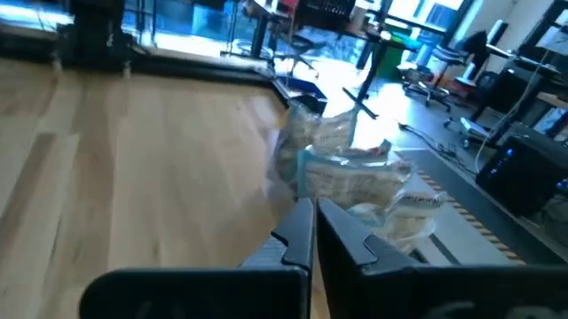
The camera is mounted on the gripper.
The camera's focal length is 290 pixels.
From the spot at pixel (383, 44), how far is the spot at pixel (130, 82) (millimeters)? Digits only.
2627
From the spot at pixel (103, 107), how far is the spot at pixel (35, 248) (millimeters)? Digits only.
263
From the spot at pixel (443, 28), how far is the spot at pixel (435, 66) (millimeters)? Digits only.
662
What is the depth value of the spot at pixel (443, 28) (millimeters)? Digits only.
4626
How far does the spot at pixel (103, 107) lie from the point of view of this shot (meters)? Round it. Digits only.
0.45
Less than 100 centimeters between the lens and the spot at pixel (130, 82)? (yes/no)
yes
